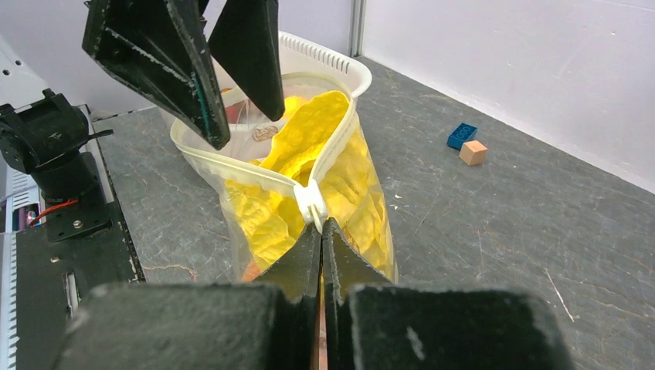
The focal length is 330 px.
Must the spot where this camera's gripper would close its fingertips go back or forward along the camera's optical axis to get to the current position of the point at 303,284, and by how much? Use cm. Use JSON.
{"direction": "back", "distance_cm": 7.3}

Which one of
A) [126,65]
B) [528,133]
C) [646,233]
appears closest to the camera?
[126,65]

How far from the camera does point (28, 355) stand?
318 mm

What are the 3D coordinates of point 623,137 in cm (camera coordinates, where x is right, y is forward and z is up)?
(50.2, 55.7, 8.2)

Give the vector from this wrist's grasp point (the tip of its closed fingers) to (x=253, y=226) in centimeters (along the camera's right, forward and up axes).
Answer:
(-3.4, 1.5, -0.3)

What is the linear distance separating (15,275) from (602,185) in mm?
833

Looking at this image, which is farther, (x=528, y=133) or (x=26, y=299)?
(x=528, y=133)

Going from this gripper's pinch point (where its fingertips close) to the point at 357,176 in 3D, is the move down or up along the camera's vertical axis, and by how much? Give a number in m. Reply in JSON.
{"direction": "up", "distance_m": 0.022}

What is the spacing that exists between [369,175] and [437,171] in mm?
406

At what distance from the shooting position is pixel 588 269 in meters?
0.413

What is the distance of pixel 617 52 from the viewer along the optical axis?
52.7cm

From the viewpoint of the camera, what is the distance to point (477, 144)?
0.569 metres

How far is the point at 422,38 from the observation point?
2.676 feet

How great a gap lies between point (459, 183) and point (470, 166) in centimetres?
5.8

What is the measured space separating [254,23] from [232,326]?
219 millimetres

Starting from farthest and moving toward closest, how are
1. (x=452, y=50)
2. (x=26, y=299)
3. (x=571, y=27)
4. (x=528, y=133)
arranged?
(x=452, y=50)
(x=528, y=133)
(x=571, y=27)
(x=26, y=299)

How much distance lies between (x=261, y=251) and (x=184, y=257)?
0.292 m

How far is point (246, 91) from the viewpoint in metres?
0.231

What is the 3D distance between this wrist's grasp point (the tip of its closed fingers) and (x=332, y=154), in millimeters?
31

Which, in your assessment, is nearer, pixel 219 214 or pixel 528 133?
pixel 219 214

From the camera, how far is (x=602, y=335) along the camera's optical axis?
350 mm

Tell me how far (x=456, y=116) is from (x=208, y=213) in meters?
0.534

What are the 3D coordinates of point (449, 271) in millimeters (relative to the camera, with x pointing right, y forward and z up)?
(152, 406, -105)

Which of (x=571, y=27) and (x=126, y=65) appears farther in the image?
(x=571, y=27)

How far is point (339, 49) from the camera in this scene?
1.003 metres

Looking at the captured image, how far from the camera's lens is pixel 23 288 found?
370 mm

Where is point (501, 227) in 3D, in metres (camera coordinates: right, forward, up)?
(0.246, 0.465, -0.057)
